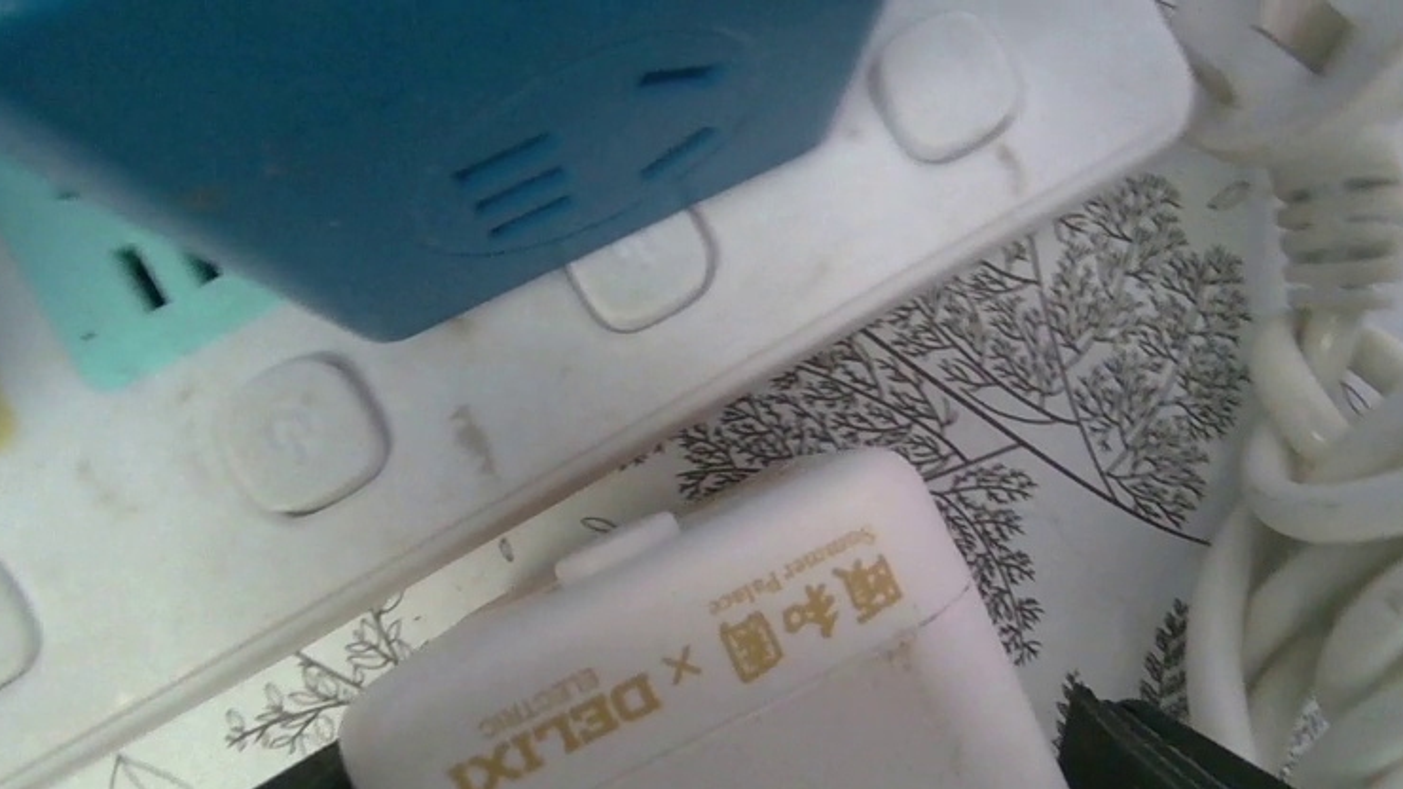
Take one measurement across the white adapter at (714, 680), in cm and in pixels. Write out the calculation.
True span ≈ 5.4 cm
Opposite edges: (380, 680), (1017, 680)
Span in the image = 1017 − 380 = 637 px
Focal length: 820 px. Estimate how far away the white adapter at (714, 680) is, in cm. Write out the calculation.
Distance from the camera = focal length × true span / span in the image = 820 × 5.4 / 637 = 7.0 cm
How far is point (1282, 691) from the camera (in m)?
0.11
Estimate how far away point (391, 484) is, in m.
0.09
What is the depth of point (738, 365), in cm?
9.6
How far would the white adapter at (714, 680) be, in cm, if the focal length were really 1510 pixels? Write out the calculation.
Distance from the camera = focal length × true span / span in the image = 1510 × 5.4 / 637 = 12.8 cm
